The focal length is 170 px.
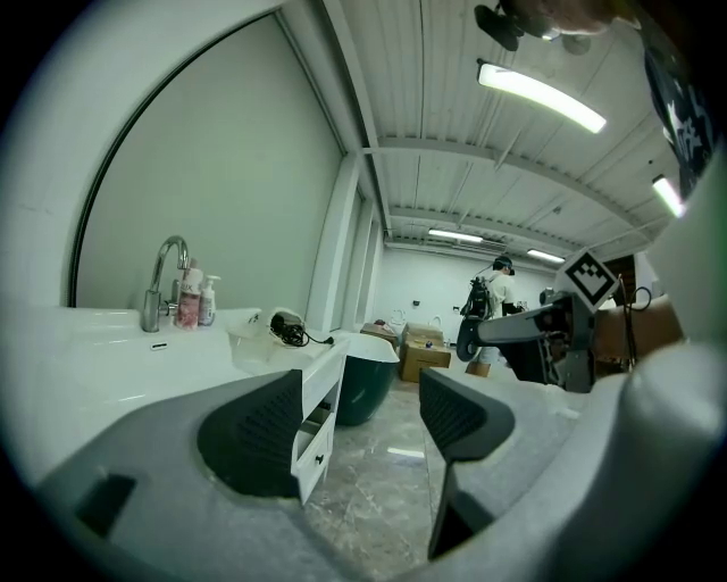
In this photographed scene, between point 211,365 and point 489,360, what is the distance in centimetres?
224.8

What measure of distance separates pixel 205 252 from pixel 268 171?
1.981 ft

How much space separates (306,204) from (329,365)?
1.282 metres

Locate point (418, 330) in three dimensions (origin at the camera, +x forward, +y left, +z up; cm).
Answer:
(248.5, -82.7, -63.5)

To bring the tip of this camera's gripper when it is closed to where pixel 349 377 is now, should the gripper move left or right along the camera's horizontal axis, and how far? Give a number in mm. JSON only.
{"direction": "left", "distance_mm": 96}

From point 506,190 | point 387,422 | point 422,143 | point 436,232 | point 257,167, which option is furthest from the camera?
point 436,232

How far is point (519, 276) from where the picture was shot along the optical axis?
147.78 inches

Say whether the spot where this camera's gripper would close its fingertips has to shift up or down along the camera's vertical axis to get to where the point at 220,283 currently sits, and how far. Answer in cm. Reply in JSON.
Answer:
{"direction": "up", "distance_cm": 7.6}

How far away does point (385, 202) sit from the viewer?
2991 millimetres

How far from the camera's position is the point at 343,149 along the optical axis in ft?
5.568

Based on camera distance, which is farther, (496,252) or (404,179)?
(496,252)

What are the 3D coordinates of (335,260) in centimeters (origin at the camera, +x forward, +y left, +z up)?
(166.5, 27.9, 27.2)

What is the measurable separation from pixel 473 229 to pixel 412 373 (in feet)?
10.580

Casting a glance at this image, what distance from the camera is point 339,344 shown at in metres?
0.579

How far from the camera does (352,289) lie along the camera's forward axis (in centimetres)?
265.3

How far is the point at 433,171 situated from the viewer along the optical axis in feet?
7.129

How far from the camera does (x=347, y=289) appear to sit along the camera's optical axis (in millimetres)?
2655

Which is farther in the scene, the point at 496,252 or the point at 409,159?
the point at 496,252

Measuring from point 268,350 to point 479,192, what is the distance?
340.3 centimetres

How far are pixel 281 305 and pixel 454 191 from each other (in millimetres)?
3094

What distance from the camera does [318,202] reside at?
1.465 meters

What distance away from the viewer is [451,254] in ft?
13.340

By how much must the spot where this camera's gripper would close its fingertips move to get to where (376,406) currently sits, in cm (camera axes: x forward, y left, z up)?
(101.2, -8.6, -82.4)

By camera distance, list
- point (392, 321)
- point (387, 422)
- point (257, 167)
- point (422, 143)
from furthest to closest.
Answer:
1. point (392, 321)
2. point (422, 143)
3. point (387, 422)
4. point (257, 167)

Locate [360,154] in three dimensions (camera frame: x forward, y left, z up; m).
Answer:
(1.808, 0.040, 1.669)

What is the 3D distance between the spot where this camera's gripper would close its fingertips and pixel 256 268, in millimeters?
1027
